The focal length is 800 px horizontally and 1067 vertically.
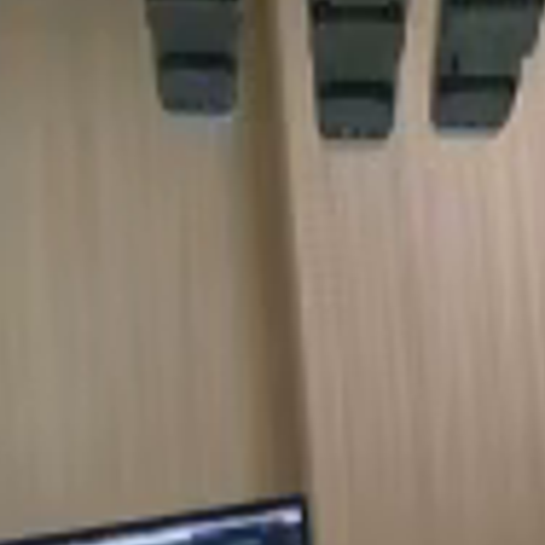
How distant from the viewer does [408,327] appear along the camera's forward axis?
270.4 centimetres

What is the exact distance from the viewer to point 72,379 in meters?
2.554

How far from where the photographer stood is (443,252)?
279.0 centimetres

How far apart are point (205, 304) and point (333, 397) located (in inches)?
19.43

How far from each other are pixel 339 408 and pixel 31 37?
54.21 inches

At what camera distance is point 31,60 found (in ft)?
8.977

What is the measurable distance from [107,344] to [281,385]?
0.584 metres

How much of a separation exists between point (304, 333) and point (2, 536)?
1.052m

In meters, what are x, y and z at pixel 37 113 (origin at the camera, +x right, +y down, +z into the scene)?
(-0.769, -0.388, 2.709)

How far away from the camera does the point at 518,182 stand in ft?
9.576

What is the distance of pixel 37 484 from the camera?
2.456 metres

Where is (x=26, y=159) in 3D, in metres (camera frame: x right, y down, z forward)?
(-0.798, -0.270, 2.667)

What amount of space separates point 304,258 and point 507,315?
0.757m

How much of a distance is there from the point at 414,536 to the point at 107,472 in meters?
1.011

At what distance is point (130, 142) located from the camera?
277.2 centimetres

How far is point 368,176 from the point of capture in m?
2.776

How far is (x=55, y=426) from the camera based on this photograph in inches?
98.69

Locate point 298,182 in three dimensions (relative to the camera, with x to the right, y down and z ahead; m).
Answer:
(0.090, -0.222, 2.716)
